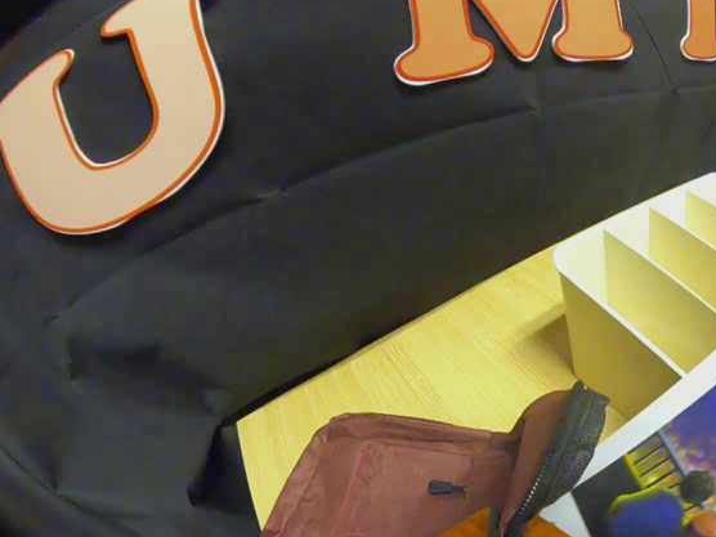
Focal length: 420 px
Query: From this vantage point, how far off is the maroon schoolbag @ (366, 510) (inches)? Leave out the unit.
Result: 12.2
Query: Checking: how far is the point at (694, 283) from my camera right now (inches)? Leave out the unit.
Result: 14.1
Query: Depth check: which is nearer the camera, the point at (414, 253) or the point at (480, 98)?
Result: point at (480, 98)
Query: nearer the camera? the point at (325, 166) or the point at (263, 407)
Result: point at (325, 166)
